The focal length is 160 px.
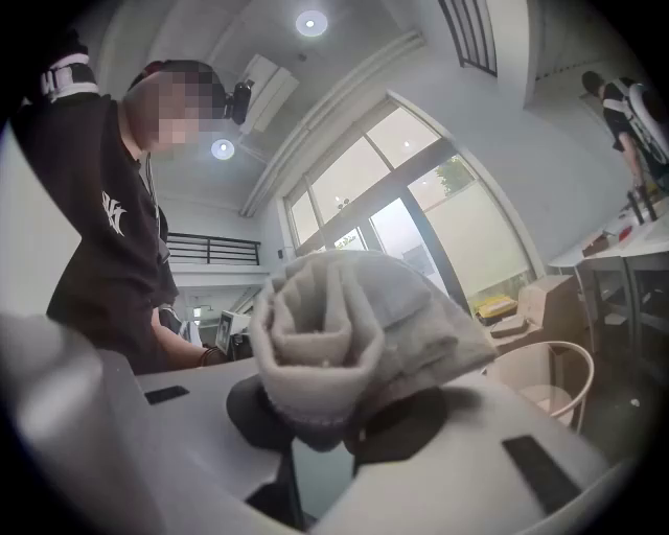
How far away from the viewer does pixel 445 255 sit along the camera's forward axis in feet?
5.817

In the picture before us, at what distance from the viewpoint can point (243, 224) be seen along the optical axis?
13.734 ft

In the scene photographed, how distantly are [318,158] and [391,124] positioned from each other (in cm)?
185.1

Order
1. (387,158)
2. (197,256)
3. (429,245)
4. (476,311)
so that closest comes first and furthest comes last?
1. (476,311)
2. (429,245)
3. (387,158)
4. (197,256)

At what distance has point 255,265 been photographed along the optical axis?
146.03 inches

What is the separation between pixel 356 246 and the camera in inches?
103.68

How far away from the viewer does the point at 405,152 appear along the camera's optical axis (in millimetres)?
2105

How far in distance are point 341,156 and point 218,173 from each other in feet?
11.389

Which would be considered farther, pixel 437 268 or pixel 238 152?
pixel 238 152

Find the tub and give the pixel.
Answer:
(543, 371)

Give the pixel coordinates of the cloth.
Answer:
[345, 324]

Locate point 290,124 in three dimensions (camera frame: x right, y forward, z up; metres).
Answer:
(-1.134, 2.924, 3.439)

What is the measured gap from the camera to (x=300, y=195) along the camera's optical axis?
3.729 m

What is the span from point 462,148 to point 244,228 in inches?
202.12

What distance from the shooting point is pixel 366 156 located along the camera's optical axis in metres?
2.555

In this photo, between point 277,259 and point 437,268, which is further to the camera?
point 277,259

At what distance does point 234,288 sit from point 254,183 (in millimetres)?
3144

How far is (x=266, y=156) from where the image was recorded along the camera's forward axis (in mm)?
3429

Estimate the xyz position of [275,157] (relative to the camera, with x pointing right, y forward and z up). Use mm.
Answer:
(-1443, 3094, 2588)
